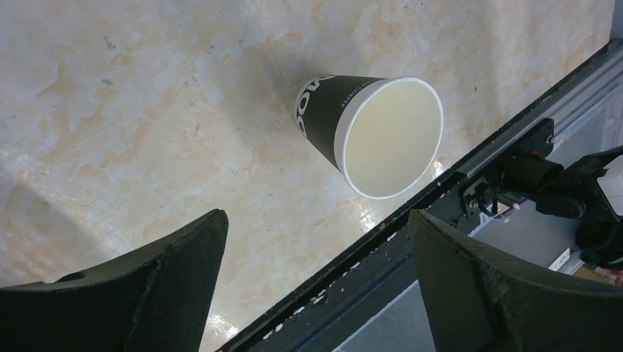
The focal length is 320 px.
Query: Let me know the depth of the point at column 296, row 301.
(A) 25.8 centimetres
(B) 10.3 centimetres
(C) 16.3 centimetres
(D) 40.8 centimetres
Result: D
Query: Give me the range from the camera to the point at column 231, row 139.
(A) 28.0 centimetres
(B) 61.3 centimetres
(C) 134.2 centimetres
Result: A
Query: Does the point at column 68, row 62 or the point at column 152, row 272 sit farther from the camera?
(A) the point at column 68, row 62
(B) the point at column 152, row 272
Result: A
Query: How much distance separates the camera from the point at column 127, row 165?
(A) 16.1 centimetres
(B) 10.4 centimetres
(C) 6.7 centimetres
(D) 24.9 centimetres
Result: D
Query: please estimate depth for the point at column 382, row 144
(A) 24.0 centimetres
(B) 12.3 centimetres
Result: A
Query: Say how far the point at column 231, row 139 is from the point at column 382, row 144.
(A) 6.9 centimetres
(B) 25.0 centimetres
(C) 13.1 centimetres
(D) 47.7 centimetres
Result: C
Query: How far is the point at column 89, row 136 from where the picture was taken?
(A) 44.2 centimetres
(B) 22.9 centimetres
Result: B
